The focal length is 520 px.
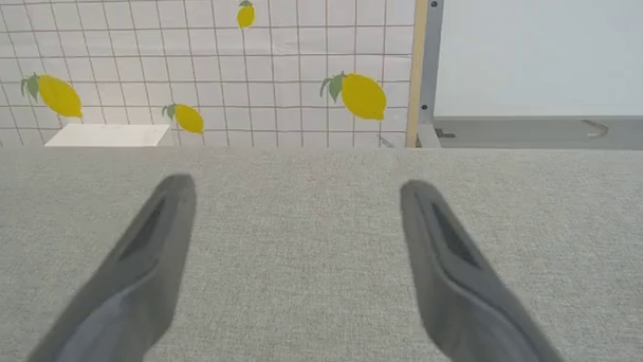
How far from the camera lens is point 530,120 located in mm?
1163

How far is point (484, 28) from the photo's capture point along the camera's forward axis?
1058mm

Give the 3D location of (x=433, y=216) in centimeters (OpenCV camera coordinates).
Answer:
(2.0, 0.6, 9.8)

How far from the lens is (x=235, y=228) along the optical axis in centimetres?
35.2

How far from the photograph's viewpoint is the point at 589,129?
1171mm

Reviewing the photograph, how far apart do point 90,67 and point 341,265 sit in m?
0.817

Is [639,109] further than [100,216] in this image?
Yes

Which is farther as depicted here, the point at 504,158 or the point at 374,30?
the point at 374,30

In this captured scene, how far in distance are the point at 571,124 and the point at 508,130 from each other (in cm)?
13.0

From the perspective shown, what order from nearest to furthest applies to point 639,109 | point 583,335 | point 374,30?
point 583,335
point 374,30
point 639,109

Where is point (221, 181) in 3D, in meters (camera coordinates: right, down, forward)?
(-0.078, 0.001, 0.410)

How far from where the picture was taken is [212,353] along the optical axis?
0.265m

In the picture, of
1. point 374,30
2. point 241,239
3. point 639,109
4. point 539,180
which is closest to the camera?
point 241,239

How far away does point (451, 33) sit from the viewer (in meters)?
1.066

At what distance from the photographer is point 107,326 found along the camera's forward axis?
0.247 feet

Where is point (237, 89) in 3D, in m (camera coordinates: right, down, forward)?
(-0.155, -0.170, 0.960)

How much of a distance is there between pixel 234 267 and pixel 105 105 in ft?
2.605

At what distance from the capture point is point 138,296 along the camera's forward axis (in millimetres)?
83

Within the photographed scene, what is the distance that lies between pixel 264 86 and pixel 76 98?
380mm

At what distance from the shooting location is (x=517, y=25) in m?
1.053

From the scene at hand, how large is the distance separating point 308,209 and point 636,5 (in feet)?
3.148

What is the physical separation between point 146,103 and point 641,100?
1011 mm

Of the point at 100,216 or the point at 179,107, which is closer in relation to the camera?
the point at 100,216
